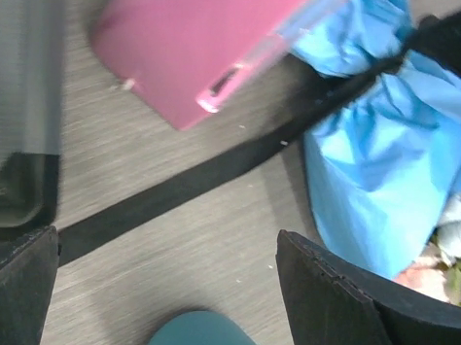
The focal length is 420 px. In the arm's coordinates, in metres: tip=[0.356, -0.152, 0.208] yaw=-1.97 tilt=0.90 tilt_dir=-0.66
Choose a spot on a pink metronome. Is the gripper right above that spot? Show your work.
Pink metronome: pixel (208, 14)
Where the gripper would land: (90, 201)
Offset right in the image ≈ 0.038 m
Offset up in the image ≈ 0.100 m
Image right, in the arm's axes = (cos(yaw), sin(yaw)) = (cos(-1.97), sin(-1.97)) = (-0.389, -0.921)
Image up, in the arm's axes = (-sin(yaw), cos(yaw)) = (0.921, -0.389)
Move = offset right × image right + offset up × image up = 0.038 × (-0.389, -0.921) + 0.100 × (0.921, -0.389) = (0.077, -0.074) m
Goal = tip + move = (0.356, -0.152) + (0.077, -0.074) = (0.433, -0.226) m
Distance to move = √(0.077² + (-0.074)²) = 0.107 m
Lined up (within 0.02 m)? 0.107 ≥ 0.02, so no
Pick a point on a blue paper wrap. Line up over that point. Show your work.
Blue paper wrap: pixel (423, 133)
Where the gripper would land: (90, 201)
Offset right in the image ≈ 0.242 m
Offset up in the image ≈ 0.053 m
Image right, in the arm's axes = (cos(yaw), sin(yaw)) = (cos(-1.97), sin(-1.97)) = (-0.389, -0.921)
Image up, in the arm's axes = (-sin(yaw), cos(yaw)) = (0.921, -0.389)
Move = offset right × image right + offset up × image up = 0.242 × (-0.389, -0.921) + 0.053 × (0.921, -0.389) = (-0.045, -0.243) m
Goal = tip + move = (0.356, -0.152) + (-0.045, -0.243) = (0.311, -0.395) m
Distance to move = √((-0.045)² + (-0.243)²) = 0.247 m
Lined up to begin with (within 0.02 m)? 0.247 ≥ 0.02, so no
